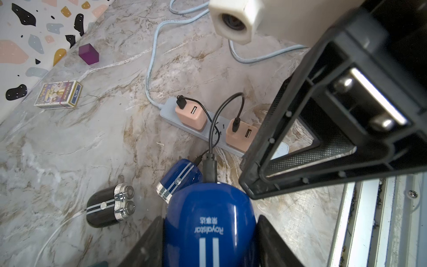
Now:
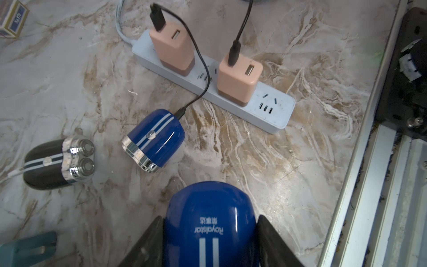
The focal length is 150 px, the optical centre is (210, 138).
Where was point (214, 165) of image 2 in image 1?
hidden
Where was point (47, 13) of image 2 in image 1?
[96, 87]
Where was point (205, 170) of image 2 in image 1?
hidden
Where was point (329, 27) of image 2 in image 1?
hidden
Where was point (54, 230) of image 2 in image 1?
[105, 260]
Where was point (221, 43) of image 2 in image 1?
[226, 98]
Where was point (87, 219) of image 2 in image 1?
[129, 251]
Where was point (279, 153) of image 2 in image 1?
hidden
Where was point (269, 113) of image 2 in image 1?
hidden
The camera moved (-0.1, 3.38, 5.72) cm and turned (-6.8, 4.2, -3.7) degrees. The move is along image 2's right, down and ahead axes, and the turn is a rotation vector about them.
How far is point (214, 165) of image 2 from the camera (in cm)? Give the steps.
In image 1: hidden, so can't triangulate
Estimated depth ≈ 19.7 cm
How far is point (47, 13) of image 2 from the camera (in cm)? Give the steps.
In image 1: (96, 87)
Lens distortion: small, but non-square pixels can throw off triangulation
Estimated depth ≈ 27.1 cm
